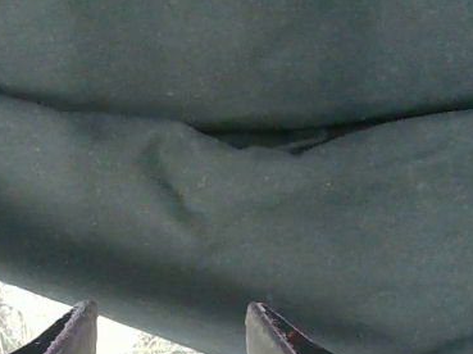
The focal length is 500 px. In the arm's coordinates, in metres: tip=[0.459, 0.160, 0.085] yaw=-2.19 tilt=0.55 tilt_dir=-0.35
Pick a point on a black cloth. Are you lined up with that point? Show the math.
Black cloth: pixel (77, 117)
Spot straight below the gripper: (198, 239)
Error right in the image ~ -0.050 m
Error up in the image ~ 0.051 m
Image right, in the arm's axes = (cos(yaw), sin(yaw)) = (cos(-2.19), sin(-2.19)) = (-0.580, -0.814)
Image up, in the arm's axes = (-sin(yaw), cos(yaw)) = (0.814, -0.580)
Move = error right * image right + error up * image up = -0.050 * (-0.580, -0.814) + 0.051 * (0.814, -0.580) = (0.071, 0.011) m
Goal = tip + move = (0.459, 0.160) + (0.071, 0.011) = (0.530, 0.171) m
Length of the move = sqrt(0.071**2 + 0.011**2) = 0.072 m
Lined up (within 0.02 m)? 0.072 >= 0.02, so no
